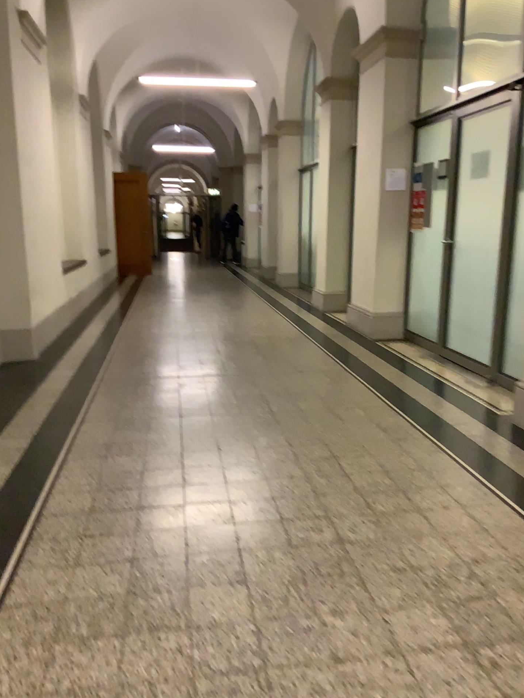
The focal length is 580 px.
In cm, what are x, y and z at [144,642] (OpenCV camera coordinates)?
(-35, 87, 174)

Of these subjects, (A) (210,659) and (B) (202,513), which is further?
(B) (202,513)

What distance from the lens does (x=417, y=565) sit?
213 cm

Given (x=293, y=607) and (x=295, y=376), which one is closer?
(x=293, y=607)

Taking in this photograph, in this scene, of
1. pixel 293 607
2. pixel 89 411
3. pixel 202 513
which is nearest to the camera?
pixel 293 607

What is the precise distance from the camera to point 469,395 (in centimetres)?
419

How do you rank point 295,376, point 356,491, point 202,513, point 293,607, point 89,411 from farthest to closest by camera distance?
point 295,376, point 89,411, point 356,491, point 202,513, point 293,607

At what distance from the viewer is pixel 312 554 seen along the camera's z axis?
7.22ft

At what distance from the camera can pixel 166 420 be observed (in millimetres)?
3682

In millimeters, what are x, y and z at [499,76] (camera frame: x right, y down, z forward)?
(1703, -1956, 4158)

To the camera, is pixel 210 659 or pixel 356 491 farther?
pixel 356 491

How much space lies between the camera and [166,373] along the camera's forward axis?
4.72 meters

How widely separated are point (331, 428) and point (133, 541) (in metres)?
1.59

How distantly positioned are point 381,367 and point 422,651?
3.33m

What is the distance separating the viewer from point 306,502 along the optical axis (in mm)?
2610

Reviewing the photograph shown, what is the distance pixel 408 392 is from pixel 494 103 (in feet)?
7.47

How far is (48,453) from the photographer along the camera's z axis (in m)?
3.17

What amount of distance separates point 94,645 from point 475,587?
4.08 ft

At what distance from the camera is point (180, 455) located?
313 cm

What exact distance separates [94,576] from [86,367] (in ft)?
9.99

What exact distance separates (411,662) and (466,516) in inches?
37.2

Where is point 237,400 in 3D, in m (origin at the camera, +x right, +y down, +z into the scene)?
(-0.17, 0.36, 4.07)

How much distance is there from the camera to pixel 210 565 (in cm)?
213
